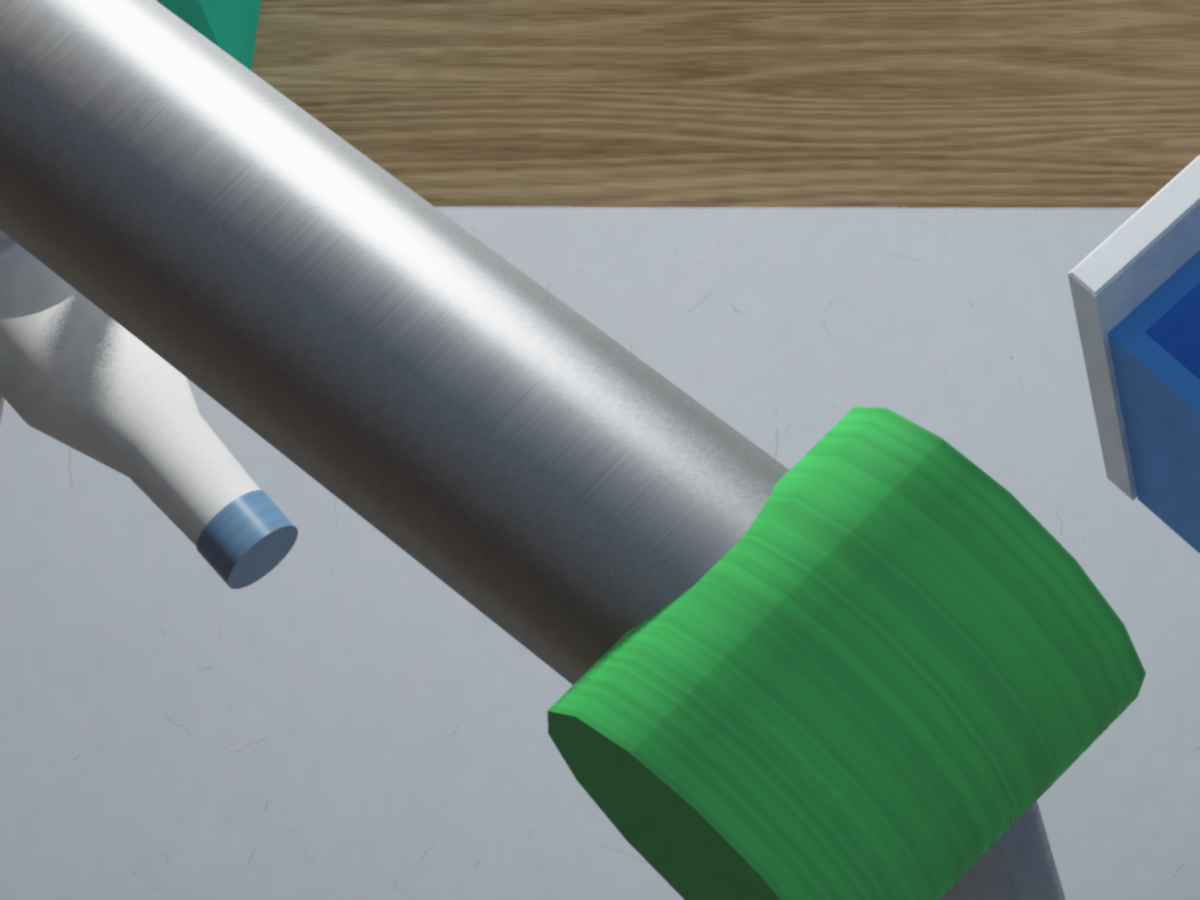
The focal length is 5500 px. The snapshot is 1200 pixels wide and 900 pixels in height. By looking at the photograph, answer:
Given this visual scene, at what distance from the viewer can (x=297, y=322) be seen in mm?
1484

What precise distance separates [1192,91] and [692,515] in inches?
61.44

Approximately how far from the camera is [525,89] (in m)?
3.001

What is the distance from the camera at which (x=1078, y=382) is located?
2.191 meters

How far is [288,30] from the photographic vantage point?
9.985 feet

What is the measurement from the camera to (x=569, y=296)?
2.248 metres

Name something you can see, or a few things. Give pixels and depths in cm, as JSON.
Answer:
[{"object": "bottle", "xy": [140, 431], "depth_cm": 184.2}]

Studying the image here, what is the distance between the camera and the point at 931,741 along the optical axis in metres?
1.370

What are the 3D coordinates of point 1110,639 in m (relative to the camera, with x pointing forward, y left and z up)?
(1.388, -0.129, -0.048)

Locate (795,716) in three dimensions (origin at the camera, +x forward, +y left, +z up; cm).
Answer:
(136.2, -4.8, -6.6)

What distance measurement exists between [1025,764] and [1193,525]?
382 mm

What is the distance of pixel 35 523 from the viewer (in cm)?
224.2

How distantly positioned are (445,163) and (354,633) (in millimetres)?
825

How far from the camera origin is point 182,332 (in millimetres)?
1514

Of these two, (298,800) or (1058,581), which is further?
(298,800)

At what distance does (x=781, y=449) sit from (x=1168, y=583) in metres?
0.167

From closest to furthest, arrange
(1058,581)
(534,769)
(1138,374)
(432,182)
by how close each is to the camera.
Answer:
(1058,581) < (1138,374) < (534,769) < (432,182)

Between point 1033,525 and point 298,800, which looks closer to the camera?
point 1033,525
